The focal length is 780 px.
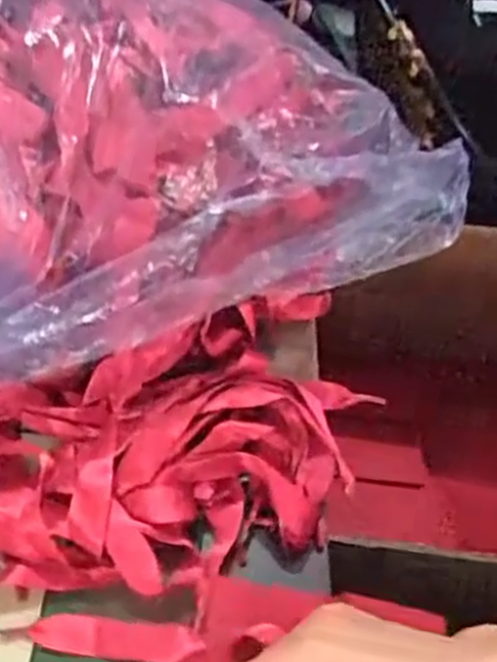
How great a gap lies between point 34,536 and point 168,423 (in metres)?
0.098

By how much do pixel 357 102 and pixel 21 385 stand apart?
261 mm

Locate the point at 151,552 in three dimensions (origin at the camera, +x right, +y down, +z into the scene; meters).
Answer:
(-0.054, 0.123, 0.418)

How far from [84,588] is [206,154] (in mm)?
243

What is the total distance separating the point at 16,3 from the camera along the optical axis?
41.6 centimetres

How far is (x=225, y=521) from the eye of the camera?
44.3 cm

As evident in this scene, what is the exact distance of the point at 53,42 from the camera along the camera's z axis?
40.0cm

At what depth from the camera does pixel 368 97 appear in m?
0.496

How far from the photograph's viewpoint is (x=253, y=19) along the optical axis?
48.2cm

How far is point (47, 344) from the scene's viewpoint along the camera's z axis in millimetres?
414

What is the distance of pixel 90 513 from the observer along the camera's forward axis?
41.3 centimetres

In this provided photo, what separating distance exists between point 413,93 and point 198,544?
0.441 metres

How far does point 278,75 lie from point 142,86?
0.085 m

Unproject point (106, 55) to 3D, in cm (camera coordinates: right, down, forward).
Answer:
(-7.4, -13.9, 41.4)

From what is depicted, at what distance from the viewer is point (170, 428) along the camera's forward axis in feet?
1.451

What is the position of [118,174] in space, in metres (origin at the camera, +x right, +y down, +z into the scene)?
(-0.068, -0.079, 0.413)

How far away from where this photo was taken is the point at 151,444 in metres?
0.439
